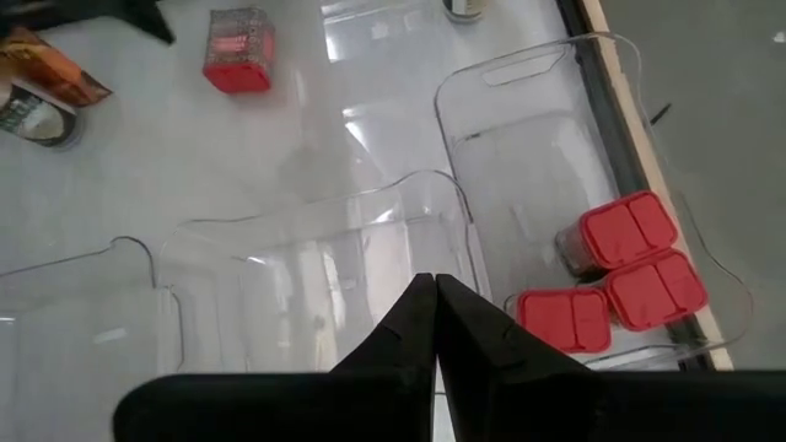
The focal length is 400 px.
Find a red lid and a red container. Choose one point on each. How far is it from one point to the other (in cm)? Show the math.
Red lid: at (656, 292), depth ≈ 29.8 cm
Red container: at (563, 314), depth ≈ 30.3 cm
Offset in the image plane ≈ 7.1 cm
Depth offset = 30.3 - 29.8 = 0.5 cm
Distance = √(offset in the image plane² + depth offset²) = √(7.1² + 0.5²) = 7.1 cm
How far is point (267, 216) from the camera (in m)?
0.439
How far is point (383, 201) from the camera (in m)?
0.429
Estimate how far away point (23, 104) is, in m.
0.416
